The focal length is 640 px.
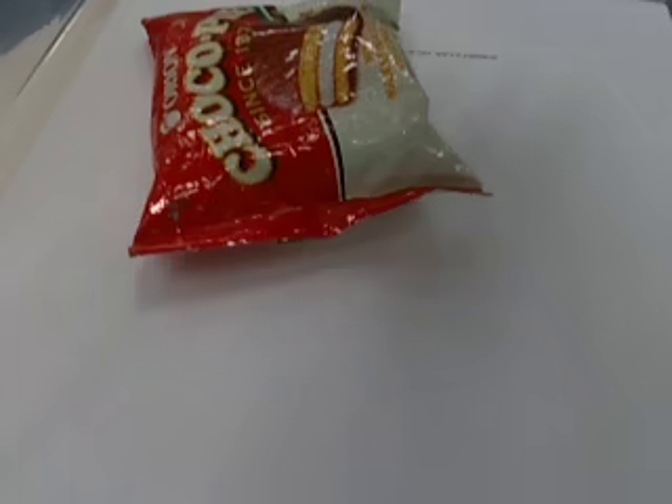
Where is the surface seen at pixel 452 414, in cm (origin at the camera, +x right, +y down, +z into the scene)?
(2.9, 4.1, 16.1)

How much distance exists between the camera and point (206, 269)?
0.186 meters

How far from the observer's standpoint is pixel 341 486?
5.94 inches

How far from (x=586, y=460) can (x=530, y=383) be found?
0.022 m

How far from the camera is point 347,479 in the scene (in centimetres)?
15.2

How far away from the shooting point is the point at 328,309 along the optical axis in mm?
179

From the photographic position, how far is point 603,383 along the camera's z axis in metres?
0.165

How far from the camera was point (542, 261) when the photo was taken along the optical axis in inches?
7.36

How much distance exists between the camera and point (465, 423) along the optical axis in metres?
0.160

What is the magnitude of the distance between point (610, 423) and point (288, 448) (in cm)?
8.0

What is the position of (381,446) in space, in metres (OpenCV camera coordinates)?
(0.010, 0.048, 0.157)

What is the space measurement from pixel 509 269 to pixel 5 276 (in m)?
0.146

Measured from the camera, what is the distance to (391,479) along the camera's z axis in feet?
0.498

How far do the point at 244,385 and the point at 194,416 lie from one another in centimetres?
1.5

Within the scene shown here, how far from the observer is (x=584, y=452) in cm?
15.5

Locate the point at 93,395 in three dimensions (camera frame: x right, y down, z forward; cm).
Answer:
(-6.3, 3.7, 16.5)

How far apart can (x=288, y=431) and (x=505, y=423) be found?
0.054 m

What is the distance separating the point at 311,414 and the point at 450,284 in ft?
0.179
